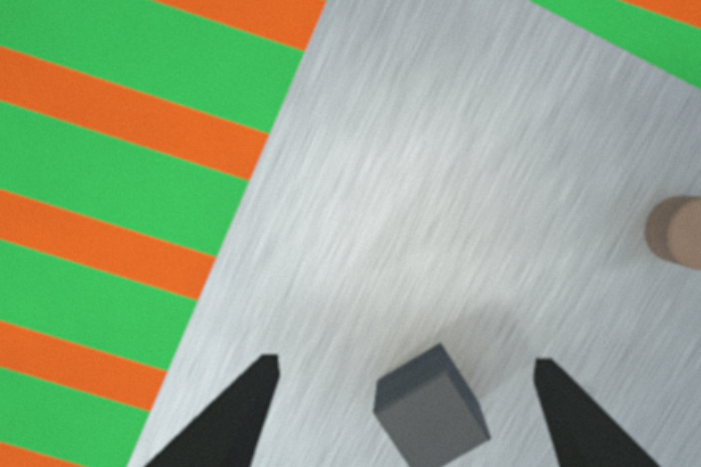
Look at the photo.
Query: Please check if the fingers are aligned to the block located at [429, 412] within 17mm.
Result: No.
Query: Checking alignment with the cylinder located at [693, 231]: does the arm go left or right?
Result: Right.
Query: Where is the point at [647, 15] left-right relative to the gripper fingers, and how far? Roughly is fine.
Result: 97mm right.
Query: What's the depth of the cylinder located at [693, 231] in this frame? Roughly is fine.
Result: 191mm.
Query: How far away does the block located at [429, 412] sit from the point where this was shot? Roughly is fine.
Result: 189mm.
